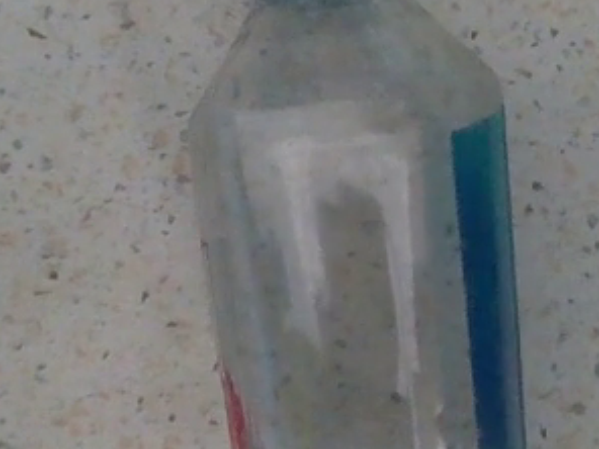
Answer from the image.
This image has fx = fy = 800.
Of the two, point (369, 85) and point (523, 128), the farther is point (523, 128).
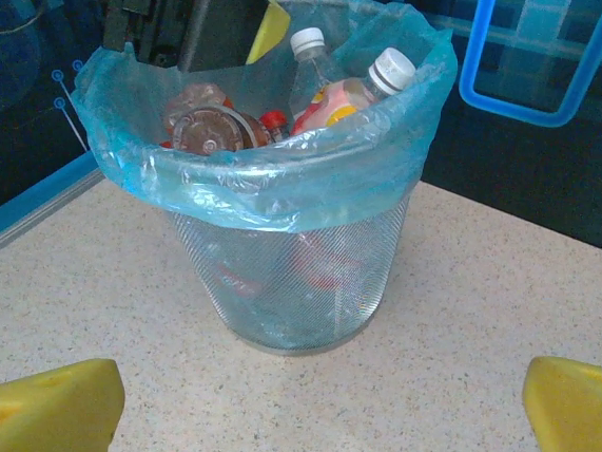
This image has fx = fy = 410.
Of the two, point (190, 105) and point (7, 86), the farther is point (7, 86).
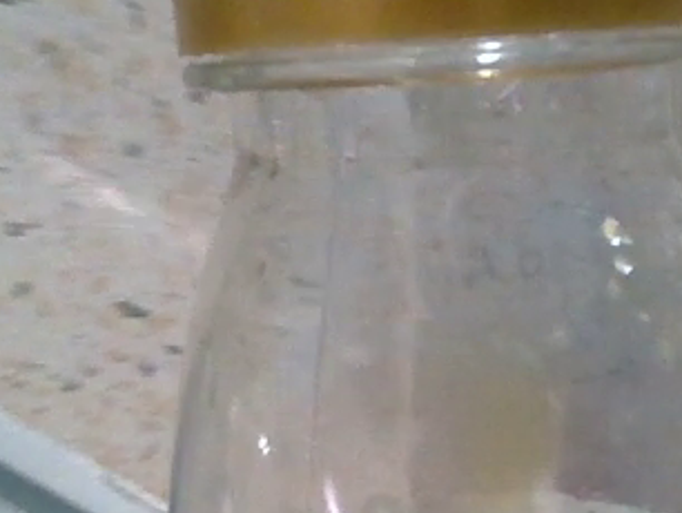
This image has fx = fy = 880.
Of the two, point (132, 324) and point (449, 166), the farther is point (132, 324).
